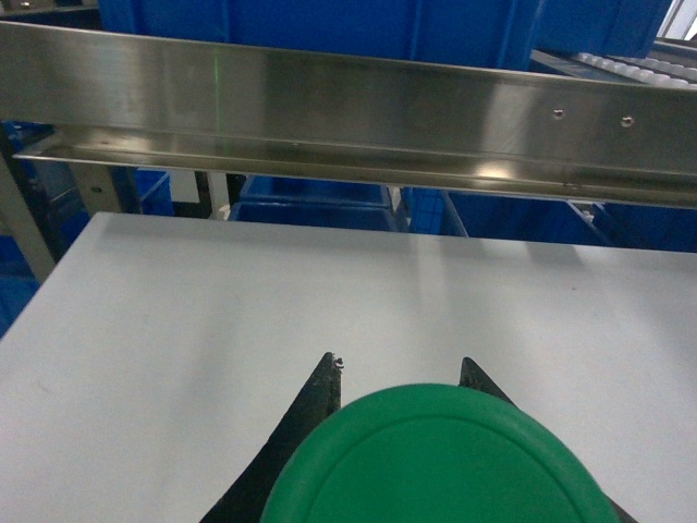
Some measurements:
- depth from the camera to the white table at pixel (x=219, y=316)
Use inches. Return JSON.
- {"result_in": 14.7}
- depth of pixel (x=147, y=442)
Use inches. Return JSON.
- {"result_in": 11.4}
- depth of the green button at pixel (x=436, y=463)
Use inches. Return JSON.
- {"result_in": 2.4}
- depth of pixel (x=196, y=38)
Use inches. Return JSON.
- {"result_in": 13.0}
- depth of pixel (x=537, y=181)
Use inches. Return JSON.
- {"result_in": 15.8}
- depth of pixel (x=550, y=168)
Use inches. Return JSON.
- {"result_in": 15.3}
